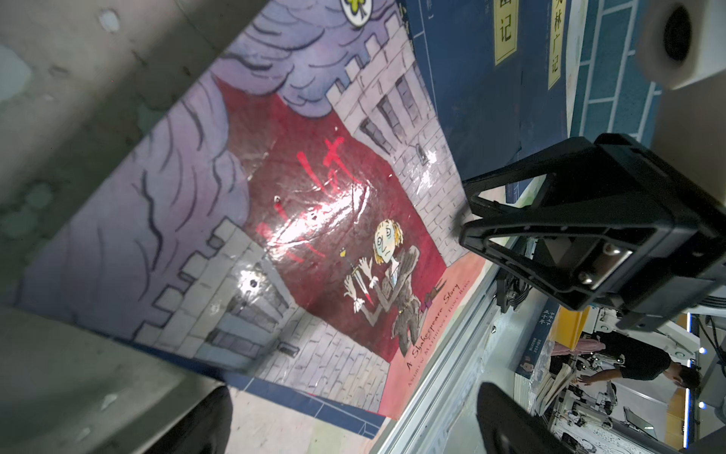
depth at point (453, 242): 17.3 centimeters
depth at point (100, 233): 6.3 centimeters
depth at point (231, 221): 8.0 centimeters
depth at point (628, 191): 12.8 centimeters
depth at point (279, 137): 8.0 centimeters
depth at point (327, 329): 12.0 centimeters
